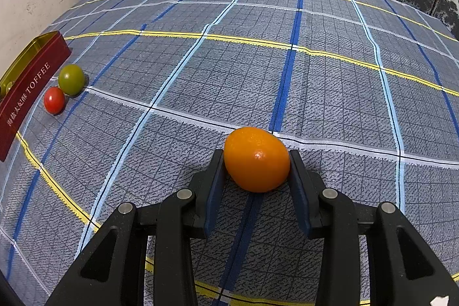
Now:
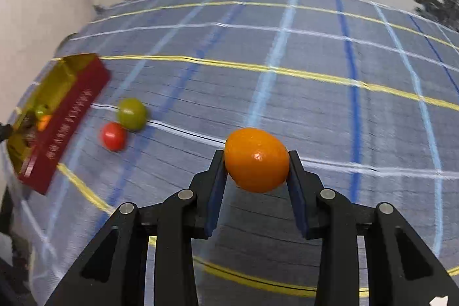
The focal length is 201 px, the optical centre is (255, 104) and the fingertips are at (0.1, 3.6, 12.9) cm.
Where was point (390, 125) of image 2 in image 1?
[333, 92]
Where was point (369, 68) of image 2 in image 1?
[319, 35]
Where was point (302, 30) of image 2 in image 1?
[254, 3]
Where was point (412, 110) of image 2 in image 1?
[367, 79]
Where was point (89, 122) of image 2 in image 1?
[43, 92]
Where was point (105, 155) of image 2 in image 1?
[46, 118]
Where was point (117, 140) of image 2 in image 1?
[56, 104]
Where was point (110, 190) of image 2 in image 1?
[44, 149]
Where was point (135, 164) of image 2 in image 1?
[66, 125]
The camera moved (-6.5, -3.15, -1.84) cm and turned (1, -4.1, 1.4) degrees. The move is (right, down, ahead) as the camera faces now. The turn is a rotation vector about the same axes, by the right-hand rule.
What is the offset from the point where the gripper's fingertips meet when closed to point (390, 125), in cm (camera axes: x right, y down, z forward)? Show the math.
In image 1: (333, 92)
Lens distortion: too large to triangulate
Depth ≈ 17.8 cm
Right of the camera ≈ 14.4 cm
Down from the camera ≈ 2.2 cm
From the fingertips = (right, down, depth) - fingertips = (14.4, 2.2, 17.8) - (0.1, 3.6, 12.9) = (14.3, -1.4, 4.9) cm
Would the fingertips close on that exact spot? no
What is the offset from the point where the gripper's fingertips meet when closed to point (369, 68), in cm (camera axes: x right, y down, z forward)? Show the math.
In image 1: (319, 35)
Lens distortion: too large to triangulate
Depth ≈ 23.7 cm
Right of the camera ≈ 15.5 cm
Down from the camera ≈ -4.9 cm
From the fingertips = (right, down, depth) - fingertips = (15.5, -4.9, 23.7) - (0.1, 3.6, 12.9) = (15.4, -8.5, 10.8) cm
Would the fingertips close on that exact spot? no
